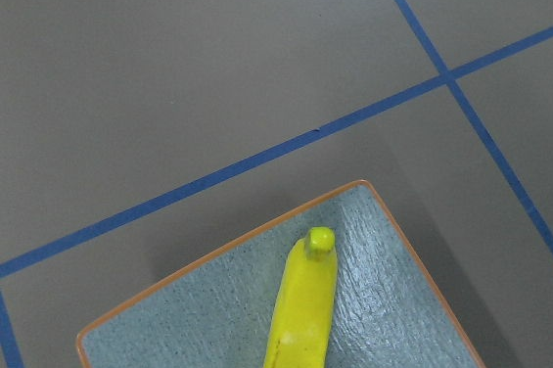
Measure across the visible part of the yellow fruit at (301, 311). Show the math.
Physical size: about 3.4 cm
Edges: (275, 307), (331, 316)
Size in the image = sqrt((331 - 275)^2 + (316 - 307)^2) = 57 px
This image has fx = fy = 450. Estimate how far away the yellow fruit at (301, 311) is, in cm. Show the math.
Depth = focal length * physical size / size in the image = 450 * 3.4 / 57 = 26.8 cm
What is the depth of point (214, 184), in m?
0.369
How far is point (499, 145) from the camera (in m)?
0.408
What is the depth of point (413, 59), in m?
0.424
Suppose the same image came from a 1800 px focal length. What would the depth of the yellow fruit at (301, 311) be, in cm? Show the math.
Depth = focal length * physical size / size in the image = 1800 * 3.4 / 57 = 107.4 cm
